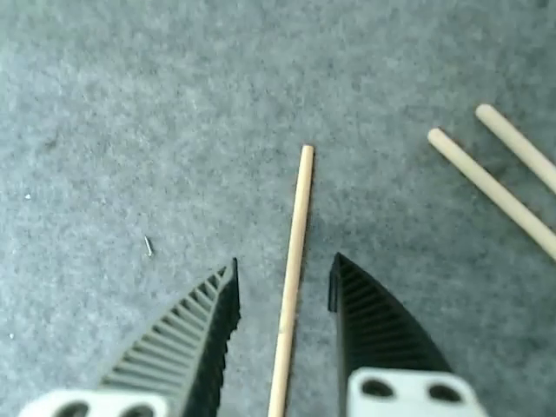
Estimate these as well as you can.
The distance between the lens and the spot at (408, 145) is 5.8 inches.
From the lens, the spot at (162, 248) is about 6.7 inches away.
The camera is separated from the spot at (124, 96) by 7.2 inches.
